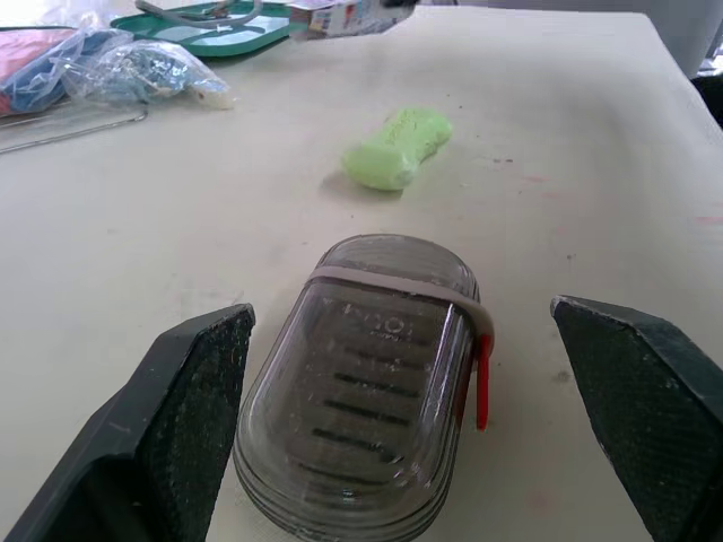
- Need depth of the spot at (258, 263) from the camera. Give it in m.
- About 0.23 meters from the camera.
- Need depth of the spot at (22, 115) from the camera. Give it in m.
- About 0.36 meters from the camera.
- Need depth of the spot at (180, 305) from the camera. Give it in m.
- About 0.21 meters from the camera.
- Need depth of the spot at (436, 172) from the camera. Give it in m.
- About 0.29 meters from the camera.
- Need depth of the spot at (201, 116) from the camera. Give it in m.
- About 0.36 meters from the camera.
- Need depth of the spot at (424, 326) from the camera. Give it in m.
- About 0.15 meters from the camera.
